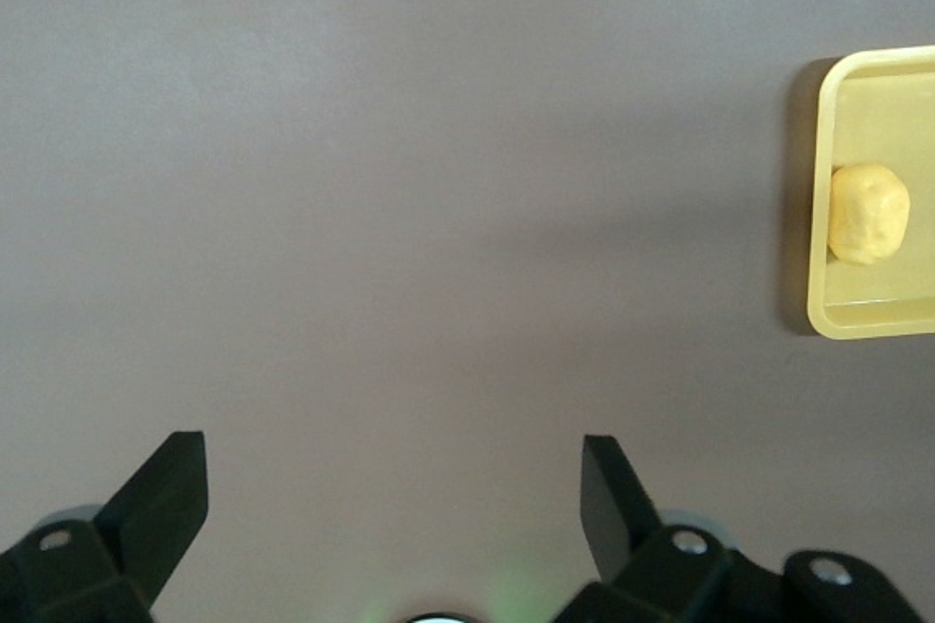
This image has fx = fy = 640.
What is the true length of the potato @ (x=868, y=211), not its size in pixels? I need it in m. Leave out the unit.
0.089
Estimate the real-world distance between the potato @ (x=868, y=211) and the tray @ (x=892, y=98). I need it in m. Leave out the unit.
0.108
